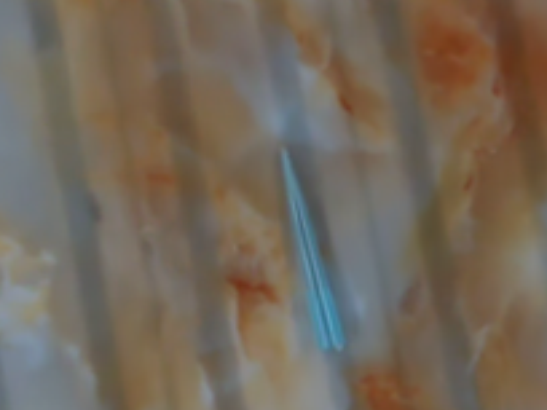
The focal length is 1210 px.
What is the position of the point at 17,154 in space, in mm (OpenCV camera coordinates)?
(-91, -18, 439)

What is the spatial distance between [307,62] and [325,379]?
0.112 m

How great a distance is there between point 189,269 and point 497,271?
0.353ft

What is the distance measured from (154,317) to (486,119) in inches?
5.33

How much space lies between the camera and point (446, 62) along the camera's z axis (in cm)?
43.0

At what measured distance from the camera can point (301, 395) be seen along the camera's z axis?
0.413m

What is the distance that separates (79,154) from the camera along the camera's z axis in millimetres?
437

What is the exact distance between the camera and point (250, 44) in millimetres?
438

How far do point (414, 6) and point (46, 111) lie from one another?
136 millimetres

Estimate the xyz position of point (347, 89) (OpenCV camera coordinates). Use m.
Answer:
(0.026, -0.041, 0.431)

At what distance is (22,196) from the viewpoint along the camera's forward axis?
436 millimetres

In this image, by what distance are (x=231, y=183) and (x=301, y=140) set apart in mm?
29

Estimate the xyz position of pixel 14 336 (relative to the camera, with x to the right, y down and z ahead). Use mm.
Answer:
(-91, 46, 427)

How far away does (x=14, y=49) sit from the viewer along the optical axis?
446 millimetres

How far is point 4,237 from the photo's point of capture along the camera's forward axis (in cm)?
43.4

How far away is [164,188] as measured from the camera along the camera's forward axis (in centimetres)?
43.1

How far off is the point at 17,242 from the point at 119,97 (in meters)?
0.063

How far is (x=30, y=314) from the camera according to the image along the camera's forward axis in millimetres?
428
